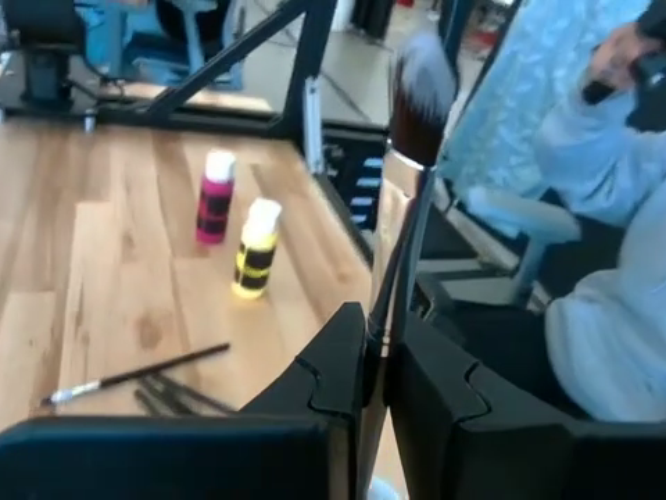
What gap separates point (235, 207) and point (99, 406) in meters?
0.304

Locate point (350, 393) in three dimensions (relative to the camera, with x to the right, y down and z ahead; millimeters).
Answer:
(3, 21, 65)

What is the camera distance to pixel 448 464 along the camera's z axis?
0.060 metres

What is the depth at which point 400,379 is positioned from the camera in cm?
8.2

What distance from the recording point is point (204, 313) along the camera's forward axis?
41.7cm

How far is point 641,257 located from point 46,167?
0.812 metres

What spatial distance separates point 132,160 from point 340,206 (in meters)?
0.287

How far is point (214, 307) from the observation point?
1.393 feet

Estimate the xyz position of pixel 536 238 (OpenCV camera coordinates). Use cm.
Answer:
(41.7, -2.4, 92.3)

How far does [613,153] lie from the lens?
69.7cm

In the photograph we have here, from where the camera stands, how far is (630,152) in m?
0.696

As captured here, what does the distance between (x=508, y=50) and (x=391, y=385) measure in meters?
2.468

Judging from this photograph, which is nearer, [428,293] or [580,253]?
[428,293]

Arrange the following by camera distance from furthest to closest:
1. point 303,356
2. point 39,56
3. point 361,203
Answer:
point 361,203, point 39,56, point 303,356

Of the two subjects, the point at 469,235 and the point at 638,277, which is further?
the point at 469,235

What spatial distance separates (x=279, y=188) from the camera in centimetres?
63.8

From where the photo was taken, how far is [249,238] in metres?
0.407

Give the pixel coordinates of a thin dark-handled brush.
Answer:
[398, 181]
